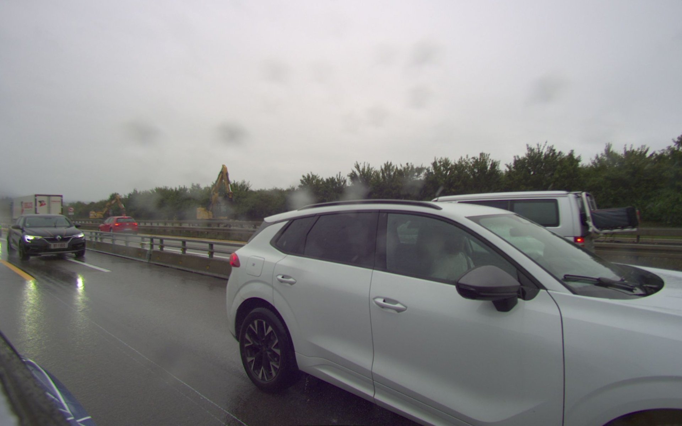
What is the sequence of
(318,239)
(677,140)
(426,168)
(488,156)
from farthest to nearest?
1. (426,168)
2. (488,156)
3. (677,140)
4. (318,239)

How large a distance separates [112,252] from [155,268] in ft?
14.3

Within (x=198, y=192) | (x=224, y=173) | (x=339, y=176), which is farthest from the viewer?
(x=198, y=192)

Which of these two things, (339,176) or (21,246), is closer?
(21,246)

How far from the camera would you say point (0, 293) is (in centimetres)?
691

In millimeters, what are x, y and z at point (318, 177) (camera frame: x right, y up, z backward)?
(-2687, 5157, -54755)

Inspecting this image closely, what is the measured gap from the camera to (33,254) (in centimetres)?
1242

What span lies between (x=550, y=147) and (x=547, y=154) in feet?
2.19

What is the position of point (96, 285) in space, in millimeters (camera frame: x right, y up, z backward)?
(-5245, -1563, -7772)

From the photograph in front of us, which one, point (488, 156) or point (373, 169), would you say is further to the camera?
point (373, 169)

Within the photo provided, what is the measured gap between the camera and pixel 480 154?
124 feet

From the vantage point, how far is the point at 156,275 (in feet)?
36.0

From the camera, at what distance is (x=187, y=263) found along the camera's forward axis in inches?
380

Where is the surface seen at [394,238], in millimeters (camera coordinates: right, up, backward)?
(540, -242, -3253)

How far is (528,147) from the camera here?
35.4 metres

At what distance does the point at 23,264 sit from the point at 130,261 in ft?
12.3

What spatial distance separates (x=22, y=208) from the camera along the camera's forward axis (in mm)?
45233

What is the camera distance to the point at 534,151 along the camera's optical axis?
35320 mm

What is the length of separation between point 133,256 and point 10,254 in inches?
215

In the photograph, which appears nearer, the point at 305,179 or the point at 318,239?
the point at 318,239

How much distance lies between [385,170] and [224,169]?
69.5ft

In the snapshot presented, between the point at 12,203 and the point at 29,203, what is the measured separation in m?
11.3

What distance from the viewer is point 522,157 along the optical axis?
1382 inches
